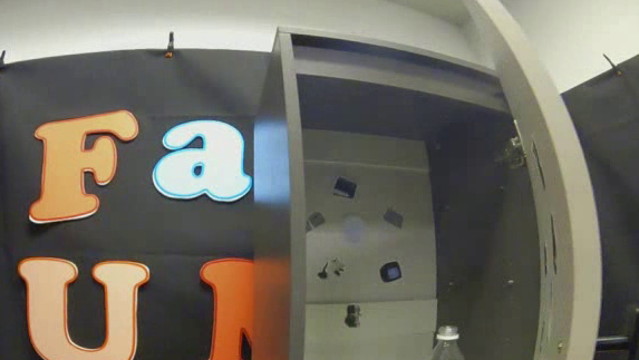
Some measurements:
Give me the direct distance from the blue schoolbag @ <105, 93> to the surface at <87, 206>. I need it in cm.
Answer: not visible
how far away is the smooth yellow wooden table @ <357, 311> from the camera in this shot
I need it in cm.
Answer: not visible
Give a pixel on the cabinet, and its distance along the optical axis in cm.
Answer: <375, 171>, 72.8 cm
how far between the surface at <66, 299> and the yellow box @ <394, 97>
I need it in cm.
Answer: yellow box not visible
